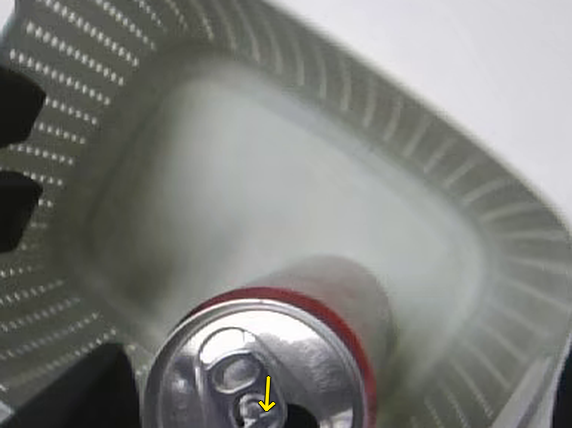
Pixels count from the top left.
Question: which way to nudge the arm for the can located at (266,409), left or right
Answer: Left

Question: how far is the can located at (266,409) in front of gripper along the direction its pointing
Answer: 3.6 cm

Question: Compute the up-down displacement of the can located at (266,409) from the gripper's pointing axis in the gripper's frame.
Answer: 2.9 cm down

